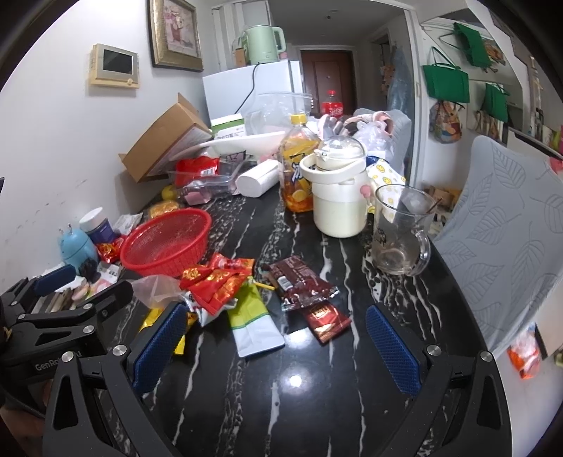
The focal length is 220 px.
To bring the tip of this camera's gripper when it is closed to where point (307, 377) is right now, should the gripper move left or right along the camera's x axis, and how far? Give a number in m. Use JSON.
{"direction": "right", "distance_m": 0.030}

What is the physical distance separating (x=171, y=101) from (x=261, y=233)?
0.830 meters

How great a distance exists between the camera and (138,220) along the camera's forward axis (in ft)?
1.606

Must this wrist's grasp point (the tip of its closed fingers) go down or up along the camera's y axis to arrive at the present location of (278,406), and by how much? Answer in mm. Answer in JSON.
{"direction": "down", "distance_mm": 124}

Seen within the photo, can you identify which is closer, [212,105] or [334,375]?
[334,375]

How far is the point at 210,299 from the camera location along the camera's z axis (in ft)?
0.768

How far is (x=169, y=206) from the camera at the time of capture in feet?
1.703

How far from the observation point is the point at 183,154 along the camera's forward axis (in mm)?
557

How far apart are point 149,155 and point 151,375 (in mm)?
570

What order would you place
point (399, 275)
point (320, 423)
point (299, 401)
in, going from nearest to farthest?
point (320, 423) < point (299, 401) < point (399, 275)

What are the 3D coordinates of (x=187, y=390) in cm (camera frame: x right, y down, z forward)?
(-9.7, 16.4, 17.9)

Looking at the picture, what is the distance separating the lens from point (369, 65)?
223.5 cm

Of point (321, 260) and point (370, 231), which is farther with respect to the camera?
point (370, 231)

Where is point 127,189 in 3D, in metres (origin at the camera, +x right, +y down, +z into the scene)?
(-0.479, -0.163, 0.563)

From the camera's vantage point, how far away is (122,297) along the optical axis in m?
0.122

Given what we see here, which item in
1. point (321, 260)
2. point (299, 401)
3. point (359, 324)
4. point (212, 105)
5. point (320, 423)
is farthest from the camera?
point (212, 105)

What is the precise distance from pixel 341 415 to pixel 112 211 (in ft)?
2.271

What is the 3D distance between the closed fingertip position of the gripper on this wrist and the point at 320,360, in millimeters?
124

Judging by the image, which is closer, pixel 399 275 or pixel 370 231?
pixel 399 275

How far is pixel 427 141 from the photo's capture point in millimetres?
1442

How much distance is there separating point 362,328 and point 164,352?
21.6 centimetres

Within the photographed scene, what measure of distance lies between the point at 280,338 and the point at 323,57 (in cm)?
410.0

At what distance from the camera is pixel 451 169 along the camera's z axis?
1500mm

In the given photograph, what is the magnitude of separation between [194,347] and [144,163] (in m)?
0.491

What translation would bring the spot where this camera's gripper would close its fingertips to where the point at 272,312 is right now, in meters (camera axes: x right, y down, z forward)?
(-0.007, 0.055, 0.132)

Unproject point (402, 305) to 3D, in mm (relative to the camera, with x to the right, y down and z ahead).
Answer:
(161, 84, 237)

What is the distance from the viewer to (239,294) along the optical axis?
0.912ft
